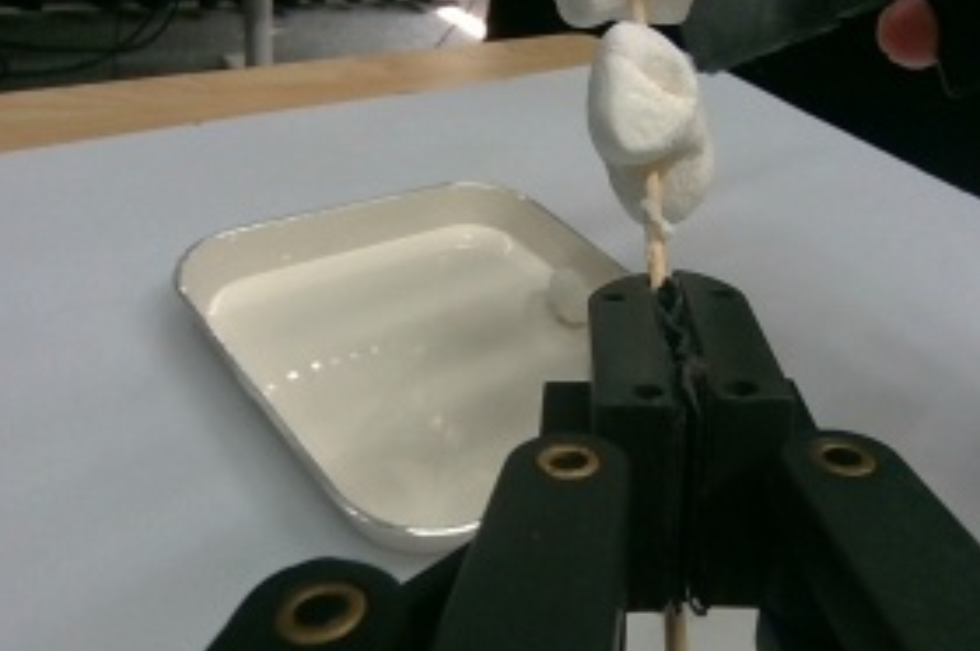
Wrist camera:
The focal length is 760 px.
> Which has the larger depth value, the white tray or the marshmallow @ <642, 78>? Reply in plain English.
Of the white tray and the marshmallow @ <642, 78>, the camera is farther from the white tray.
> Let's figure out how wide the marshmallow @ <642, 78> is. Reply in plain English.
The real width of the marshmallow @ <642, 78> is roughly 1.3cm.
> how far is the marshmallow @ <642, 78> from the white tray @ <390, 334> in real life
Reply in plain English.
A straight line from the white tray @ <390, 334> to the marshmallow @ <642, 78> would be 20.0cm long.
